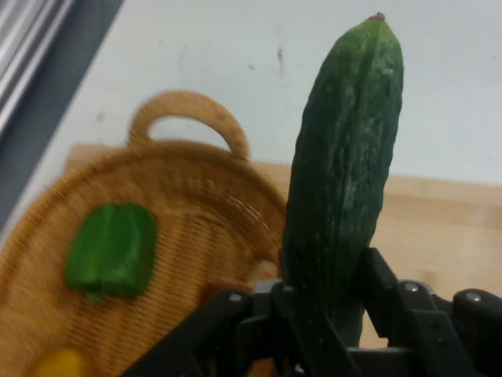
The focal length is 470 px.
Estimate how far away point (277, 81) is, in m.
0.532
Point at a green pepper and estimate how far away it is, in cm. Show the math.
Position in the image: (112, 253)
Edge pixels: (107, 294), (115, 204)
Apparent size = √((115 − 107)² + (294 − 204)²) = 90 px
Physical size ≈ 7.5 cm
Distance = focal length × physical size ÷ apparent size = 470 × 7.5 ÷ 90 = 39.2 cm
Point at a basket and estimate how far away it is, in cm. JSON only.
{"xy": [218, 212], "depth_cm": 45.9}
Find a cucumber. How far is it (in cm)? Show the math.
Position in the image: (342, 159)
Edge pixels: (292, 166), (384, 183)
Apparent size = √((384 − 292)² + (183 − 166)²) = 94 px
Physical size ≈ 3.2 cm
Distance = focal length × physical size ÷ apparent size = 470 × 3.2 ÷ 94 = 16.0 cm
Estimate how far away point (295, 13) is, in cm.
56.5
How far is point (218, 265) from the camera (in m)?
0.446
